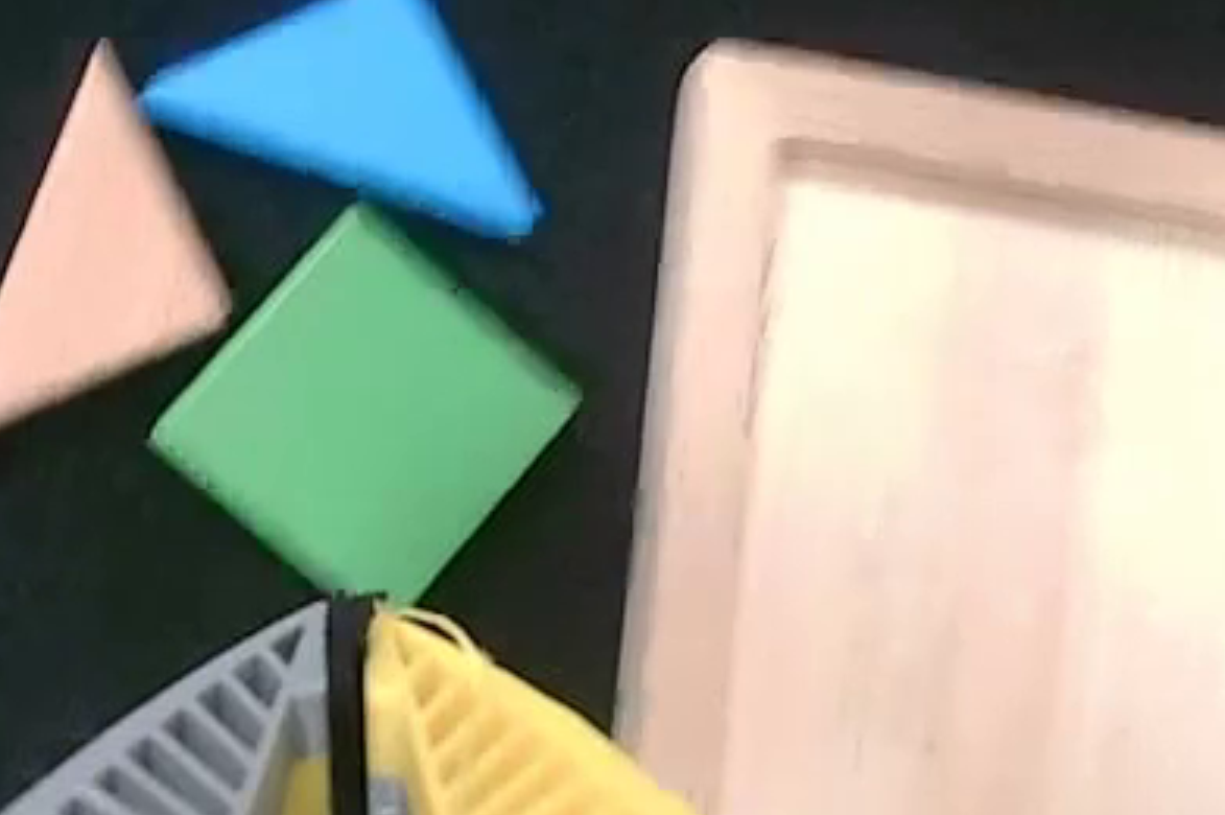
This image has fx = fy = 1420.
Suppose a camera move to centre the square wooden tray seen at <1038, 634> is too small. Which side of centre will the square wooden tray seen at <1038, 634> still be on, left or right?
right
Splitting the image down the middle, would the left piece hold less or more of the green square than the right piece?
more
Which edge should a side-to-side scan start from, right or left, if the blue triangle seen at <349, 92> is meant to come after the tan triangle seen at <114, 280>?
left
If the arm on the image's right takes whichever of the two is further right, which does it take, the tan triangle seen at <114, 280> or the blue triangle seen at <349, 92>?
the blue triangle
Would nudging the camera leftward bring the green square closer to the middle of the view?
yes
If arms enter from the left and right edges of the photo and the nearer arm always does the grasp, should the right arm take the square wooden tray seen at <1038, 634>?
yes
